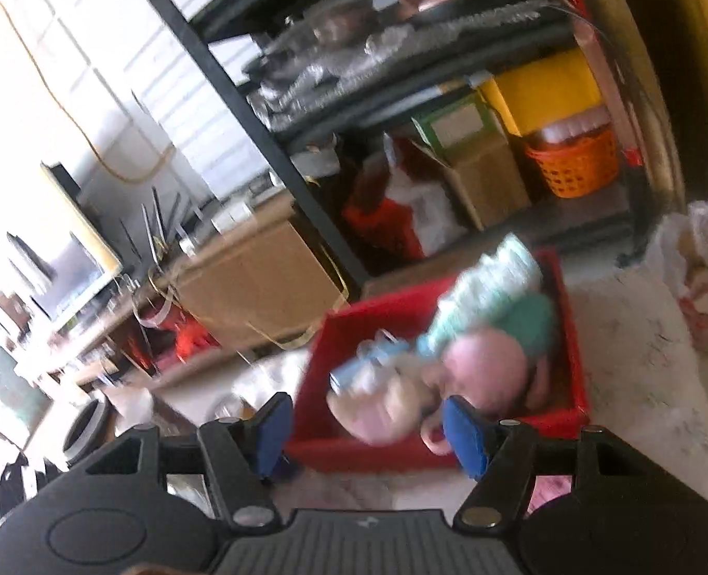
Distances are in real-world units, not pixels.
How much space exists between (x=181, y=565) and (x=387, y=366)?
273mm

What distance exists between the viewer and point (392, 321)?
460 millimetres

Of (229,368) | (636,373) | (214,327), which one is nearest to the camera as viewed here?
(636,373)

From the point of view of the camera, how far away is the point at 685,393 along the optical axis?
22.7cm

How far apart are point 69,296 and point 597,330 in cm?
183.1

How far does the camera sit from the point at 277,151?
2.049 feet

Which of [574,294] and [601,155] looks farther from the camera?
[601,155]

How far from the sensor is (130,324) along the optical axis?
1.09 m

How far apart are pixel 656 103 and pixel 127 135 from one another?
139.3cm

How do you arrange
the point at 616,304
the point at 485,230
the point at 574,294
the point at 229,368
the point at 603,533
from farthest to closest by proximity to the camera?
the point at 229,368 → the point at 485,230 → the point at 574,294 → the point at 616,304 → the point at 603,533

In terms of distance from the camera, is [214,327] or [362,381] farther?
[214,327]

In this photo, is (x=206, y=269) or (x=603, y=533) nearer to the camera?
(x=603, y=533)

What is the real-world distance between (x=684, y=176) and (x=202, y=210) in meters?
1.08

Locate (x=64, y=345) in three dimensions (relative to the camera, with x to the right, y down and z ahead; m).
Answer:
(-1.391, 0.248, 1.459)

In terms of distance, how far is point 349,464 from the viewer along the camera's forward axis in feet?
1.15

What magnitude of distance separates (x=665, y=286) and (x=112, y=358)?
141.1cm

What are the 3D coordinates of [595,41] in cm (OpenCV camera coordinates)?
(32.7, -35.0, 37.7)

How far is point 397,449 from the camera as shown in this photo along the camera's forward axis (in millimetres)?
298

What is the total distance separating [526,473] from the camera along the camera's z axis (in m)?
0.07

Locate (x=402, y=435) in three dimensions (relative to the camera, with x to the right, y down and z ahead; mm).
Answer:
(38, 114, 284)

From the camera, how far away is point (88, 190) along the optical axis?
3.781 feet

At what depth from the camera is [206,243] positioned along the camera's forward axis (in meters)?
0.88

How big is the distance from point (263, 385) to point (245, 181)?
67.9 centimetres
